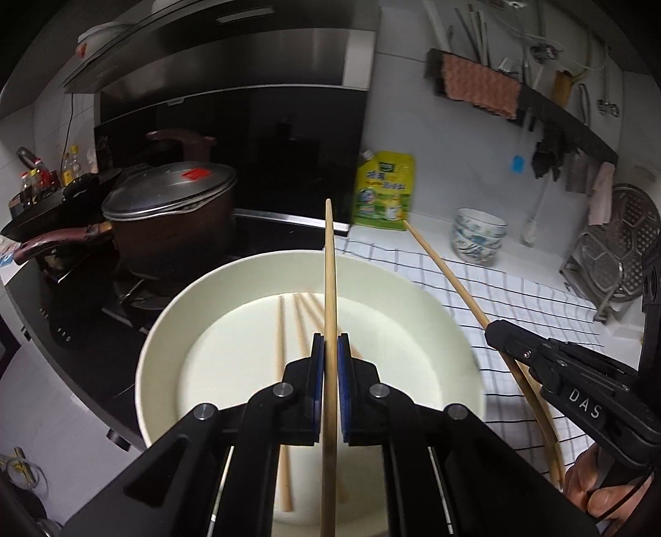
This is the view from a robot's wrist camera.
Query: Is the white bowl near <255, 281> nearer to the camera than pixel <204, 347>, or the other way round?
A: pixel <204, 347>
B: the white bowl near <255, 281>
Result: A
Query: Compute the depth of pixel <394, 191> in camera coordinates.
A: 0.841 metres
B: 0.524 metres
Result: B
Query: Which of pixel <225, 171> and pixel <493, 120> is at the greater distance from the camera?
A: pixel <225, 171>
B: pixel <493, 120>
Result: B
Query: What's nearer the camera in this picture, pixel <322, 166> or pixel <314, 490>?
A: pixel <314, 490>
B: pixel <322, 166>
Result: A
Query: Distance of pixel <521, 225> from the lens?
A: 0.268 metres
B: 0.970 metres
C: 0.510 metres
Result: C
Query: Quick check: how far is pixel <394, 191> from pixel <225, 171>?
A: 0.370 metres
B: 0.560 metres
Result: A
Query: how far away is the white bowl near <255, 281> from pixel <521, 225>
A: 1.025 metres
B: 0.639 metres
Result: B
